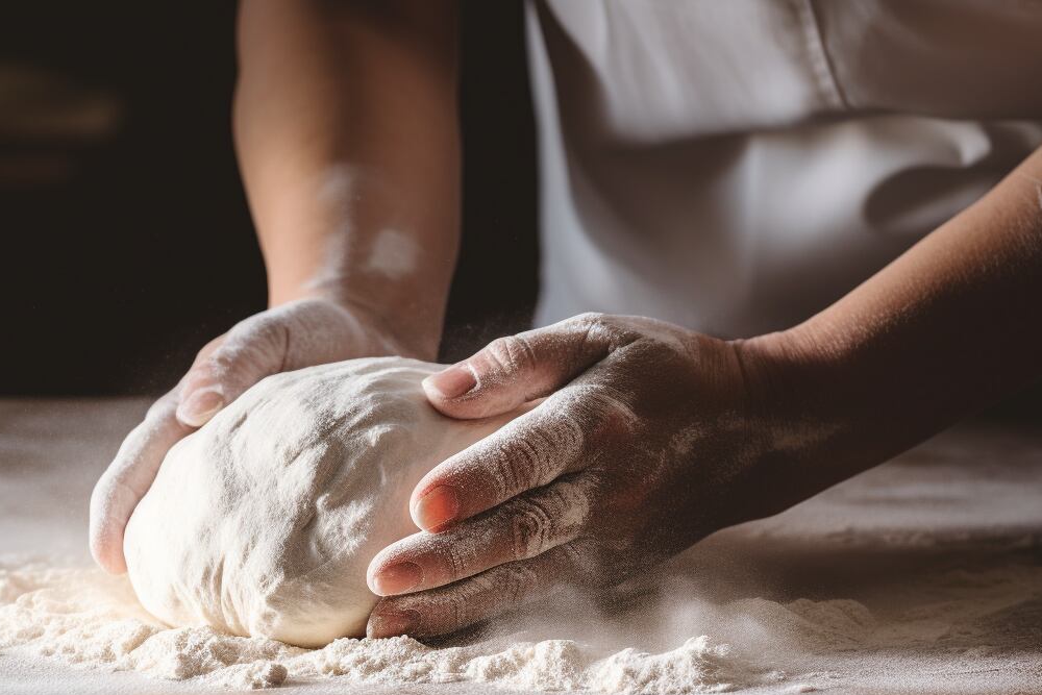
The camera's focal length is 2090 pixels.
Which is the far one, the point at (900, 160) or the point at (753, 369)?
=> The point at (900, 160)
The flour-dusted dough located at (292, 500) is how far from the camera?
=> About 32 inches
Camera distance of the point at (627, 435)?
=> About 33 inches
